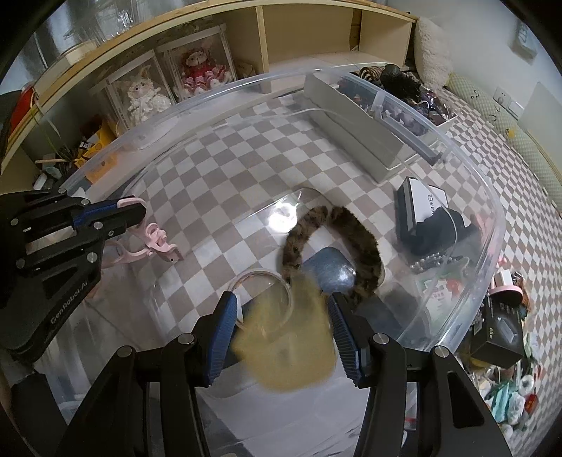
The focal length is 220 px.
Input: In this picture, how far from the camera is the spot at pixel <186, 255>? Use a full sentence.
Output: As far as I can tell, the spot at pixel <186, 255> is 30.8 cm from the camera.
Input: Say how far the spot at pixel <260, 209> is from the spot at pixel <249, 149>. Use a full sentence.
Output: The straight-line distance between the spot at pixel <260, 209> and the spot at pixel <249, 149> is 14.8 cm.
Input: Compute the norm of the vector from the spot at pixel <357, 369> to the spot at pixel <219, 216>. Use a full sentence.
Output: The distance of the spot at pixel <357, 369> from the spot at pixel <219, 216> is about 31.0 cm.
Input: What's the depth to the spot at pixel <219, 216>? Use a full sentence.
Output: The spot at pixel <219, 216> is at a depth of 33.5 cm.
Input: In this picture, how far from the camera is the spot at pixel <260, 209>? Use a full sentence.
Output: The camera is separated from the spot at pixel <260, 209> by 34.1 cm.
